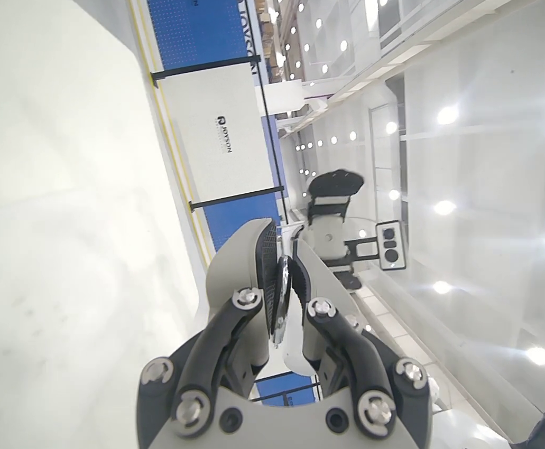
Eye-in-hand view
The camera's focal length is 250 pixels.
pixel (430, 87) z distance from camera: 725.7 cm
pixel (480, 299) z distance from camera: 654.1 cm
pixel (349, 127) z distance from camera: 1161.0 cm
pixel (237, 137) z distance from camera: 304.7 cm
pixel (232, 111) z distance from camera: 296.7 cm
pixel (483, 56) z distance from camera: 555.8 cm
